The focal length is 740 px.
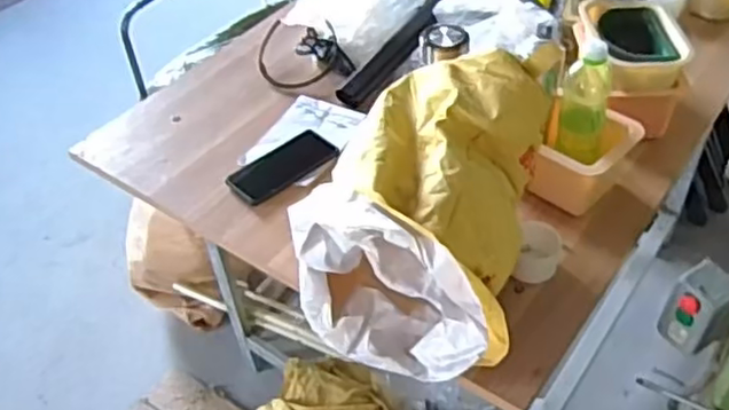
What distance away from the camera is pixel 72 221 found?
2152mm

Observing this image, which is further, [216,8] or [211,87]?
[216,8]

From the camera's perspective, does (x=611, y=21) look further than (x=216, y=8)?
No

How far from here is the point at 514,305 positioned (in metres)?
0.910

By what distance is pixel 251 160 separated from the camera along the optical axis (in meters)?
1.135

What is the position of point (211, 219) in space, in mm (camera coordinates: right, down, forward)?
(-216, 20, 1043)

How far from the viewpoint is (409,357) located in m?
0.828

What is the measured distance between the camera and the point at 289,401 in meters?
1.475

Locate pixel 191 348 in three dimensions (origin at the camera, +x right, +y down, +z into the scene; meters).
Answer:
(-0.420, 0.350, 1.802)

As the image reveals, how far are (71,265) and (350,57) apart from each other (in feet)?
3.817

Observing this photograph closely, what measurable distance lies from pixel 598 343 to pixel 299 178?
878mm

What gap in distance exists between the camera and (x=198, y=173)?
3.653 ft

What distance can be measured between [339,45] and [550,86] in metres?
0.420

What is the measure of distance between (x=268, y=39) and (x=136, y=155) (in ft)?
1.102

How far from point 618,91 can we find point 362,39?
45.5cm

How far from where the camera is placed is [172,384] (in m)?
1.746

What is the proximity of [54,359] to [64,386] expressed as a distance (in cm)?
8.5

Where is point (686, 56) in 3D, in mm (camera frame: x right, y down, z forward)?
(454, -210, 1045)

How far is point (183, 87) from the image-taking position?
4.246ft

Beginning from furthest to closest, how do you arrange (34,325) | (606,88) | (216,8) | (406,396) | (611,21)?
(216,8), (34,325), (406,396), (611,21), (606,88)

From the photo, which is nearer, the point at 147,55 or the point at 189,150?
the point at 189,150

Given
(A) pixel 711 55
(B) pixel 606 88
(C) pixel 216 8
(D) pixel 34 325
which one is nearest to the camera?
(B) pixel 606 88

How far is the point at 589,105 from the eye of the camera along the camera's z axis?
97.6 centimetres
